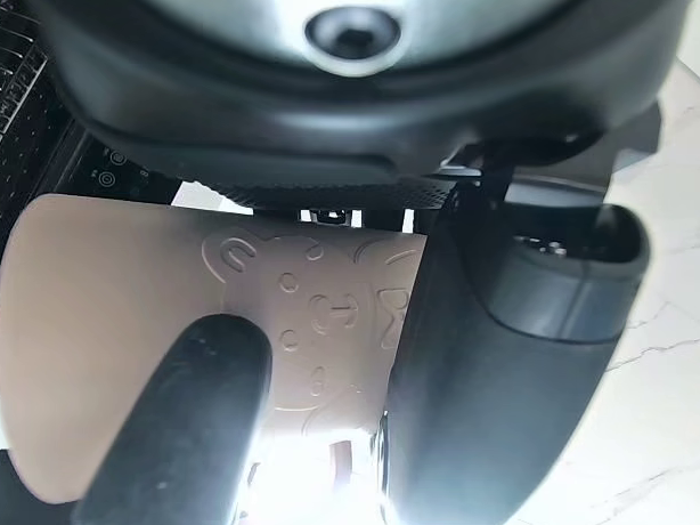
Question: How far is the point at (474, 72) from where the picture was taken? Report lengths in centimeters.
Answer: 5.1

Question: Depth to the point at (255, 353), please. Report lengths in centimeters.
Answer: 8.6

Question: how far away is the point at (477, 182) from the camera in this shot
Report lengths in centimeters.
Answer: 6.9

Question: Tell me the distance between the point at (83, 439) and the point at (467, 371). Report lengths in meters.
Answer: 0.096

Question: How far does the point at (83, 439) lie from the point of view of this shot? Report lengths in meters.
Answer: 0.087

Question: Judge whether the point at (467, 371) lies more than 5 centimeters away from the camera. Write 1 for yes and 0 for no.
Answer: 1

